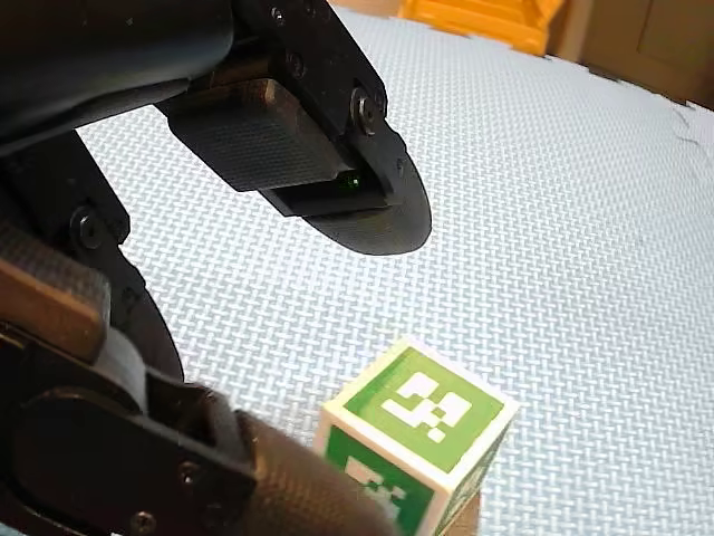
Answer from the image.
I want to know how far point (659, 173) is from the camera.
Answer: 13.1 inches.
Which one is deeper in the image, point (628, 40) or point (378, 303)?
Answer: Point (628, 40).
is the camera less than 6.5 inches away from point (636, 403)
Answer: No.
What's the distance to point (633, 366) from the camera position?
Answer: 8.9 inches.
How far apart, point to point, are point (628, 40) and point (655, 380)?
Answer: 86.4 inches.
